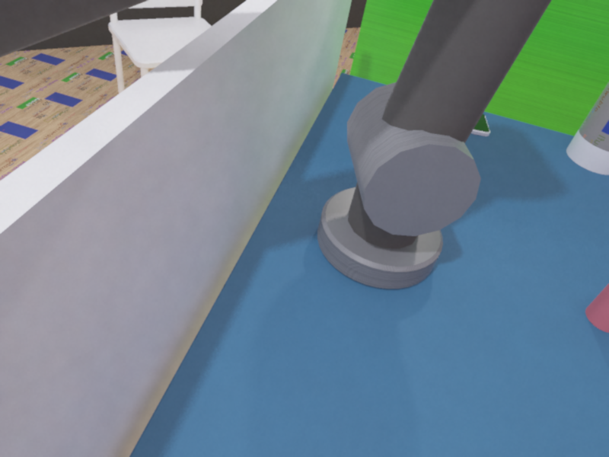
Prompt: depth of the spot at pixel (358, 244)
Roughly is fine. Tell me briefly.
Response: The scene depth at the spot at pixel (358, 244) is 50cm.

Prompt: Can you tell how far the spot at pixel (345, 250) is from the camera? Roughly is fine. Answer in a sentence.
Response: Looking through the camera, the spot at pixel (345, 250) is about 50cm away.

Prompt: Between the spot at pixel (330, 261) and the spot at pixel (307, 355), what's closest to the camera? Answer in a sentence.
Response: Of the spot at pixel (330, 261) and the spot at pixel (307, 355), the one in front from the camera's view is the spot at pixel (307, 355).

Prompt: Let me know the depth of the spot at pixel (50, 93). Roughly is fine. Answer in a sentence.
Response: The spot at pixel (50, 93) appears at a camera distance of 239cm.

Prompt: When you look at this photo, can you tell me which of the two, the spot at pixel (267, 399) or the spot at pixel (273, 84), is positioned farther away from the camera that took it? Answer in a sentence.
Response: Of the pair the spot at pixel (267, 399) and the spot at pixel (273, 84), the one farther out is the spot at pixel (273, 84).

